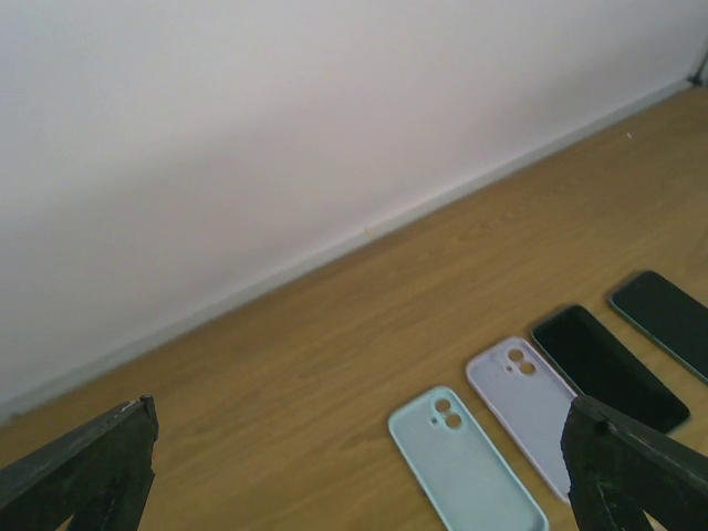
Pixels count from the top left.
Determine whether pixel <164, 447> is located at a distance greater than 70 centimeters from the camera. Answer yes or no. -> no
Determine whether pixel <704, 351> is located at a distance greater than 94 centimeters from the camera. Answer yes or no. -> no
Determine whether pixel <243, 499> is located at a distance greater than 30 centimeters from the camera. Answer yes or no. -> yes
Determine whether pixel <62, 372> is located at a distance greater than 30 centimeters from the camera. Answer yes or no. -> yes
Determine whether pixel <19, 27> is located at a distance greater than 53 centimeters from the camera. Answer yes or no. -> no
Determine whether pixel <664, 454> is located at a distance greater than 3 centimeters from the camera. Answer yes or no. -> yes
